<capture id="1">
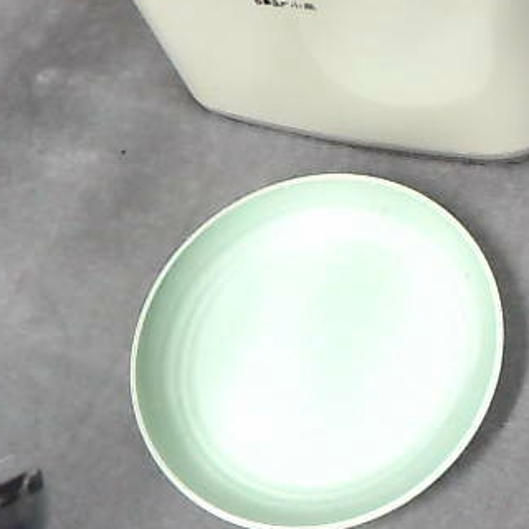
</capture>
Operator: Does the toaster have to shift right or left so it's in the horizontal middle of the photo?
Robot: Left.
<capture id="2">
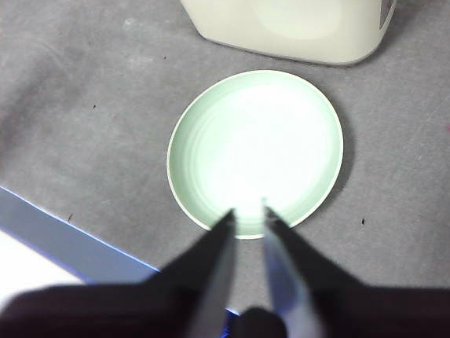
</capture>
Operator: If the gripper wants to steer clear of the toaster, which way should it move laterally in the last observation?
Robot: Left.
